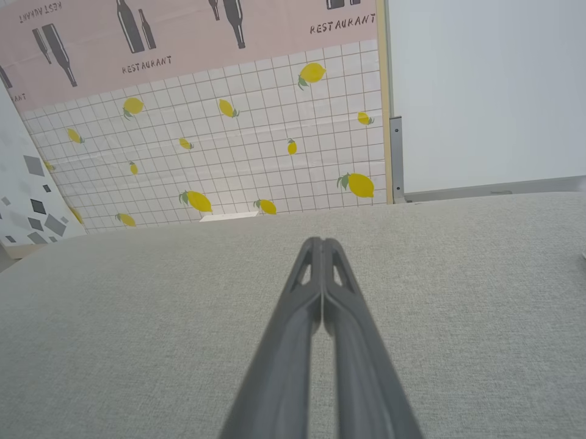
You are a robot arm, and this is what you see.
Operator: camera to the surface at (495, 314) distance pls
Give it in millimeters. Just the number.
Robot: 242
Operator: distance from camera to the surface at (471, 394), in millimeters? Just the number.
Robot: 194
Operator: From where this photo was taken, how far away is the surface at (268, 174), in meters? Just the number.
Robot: 1.027
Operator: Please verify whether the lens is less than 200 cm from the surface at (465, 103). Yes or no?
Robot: yes
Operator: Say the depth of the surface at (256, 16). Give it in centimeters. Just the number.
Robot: 81.4
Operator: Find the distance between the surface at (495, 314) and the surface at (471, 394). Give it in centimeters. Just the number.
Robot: 7.9
